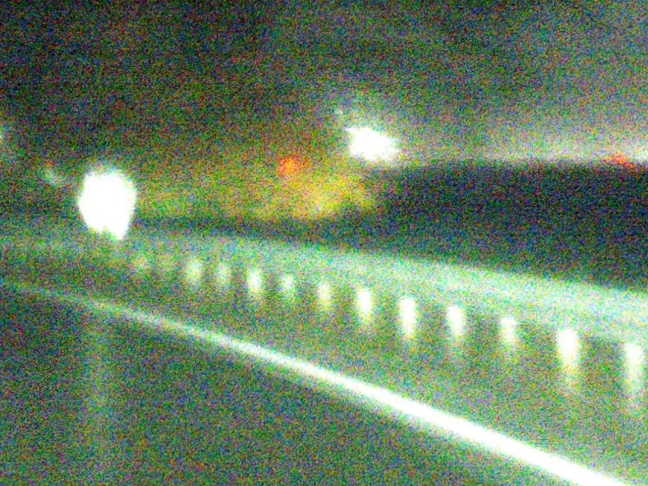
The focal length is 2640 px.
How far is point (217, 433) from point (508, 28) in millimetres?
18529

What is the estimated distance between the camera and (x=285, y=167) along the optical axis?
1328 inches

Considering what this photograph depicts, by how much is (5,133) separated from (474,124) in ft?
60.8

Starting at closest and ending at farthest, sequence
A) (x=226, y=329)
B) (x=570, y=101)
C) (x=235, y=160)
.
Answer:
(x=226, y=329)
(x=235, y=160)
(x=570, y=101)

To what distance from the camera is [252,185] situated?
34064 millimetres

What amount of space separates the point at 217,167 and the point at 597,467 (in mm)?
21649

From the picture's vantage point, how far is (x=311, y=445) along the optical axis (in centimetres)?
1393

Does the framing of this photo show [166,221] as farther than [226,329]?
Yes

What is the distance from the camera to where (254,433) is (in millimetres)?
14359

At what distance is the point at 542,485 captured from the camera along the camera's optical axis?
39.8 feet

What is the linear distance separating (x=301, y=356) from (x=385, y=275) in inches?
70.0

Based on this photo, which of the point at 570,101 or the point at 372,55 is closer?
the point at 372,55

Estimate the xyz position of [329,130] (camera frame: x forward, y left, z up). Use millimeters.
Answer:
(33987, -64, 1437)

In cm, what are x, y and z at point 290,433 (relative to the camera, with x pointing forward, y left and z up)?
(1434, 18, -102)

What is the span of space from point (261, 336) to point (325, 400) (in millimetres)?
5213

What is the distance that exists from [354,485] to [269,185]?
21714 mm

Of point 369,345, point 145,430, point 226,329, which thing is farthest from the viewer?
point 226,329

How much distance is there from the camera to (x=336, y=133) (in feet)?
111

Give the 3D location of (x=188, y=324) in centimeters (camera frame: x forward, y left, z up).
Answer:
(2389, 123, -73)

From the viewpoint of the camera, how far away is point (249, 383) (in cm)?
1752

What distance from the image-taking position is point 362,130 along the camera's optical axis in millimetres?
33773

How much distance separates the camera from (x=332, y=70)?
35635mm

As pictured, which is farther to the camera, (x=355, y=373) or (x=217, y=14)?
(x=217, y=14)
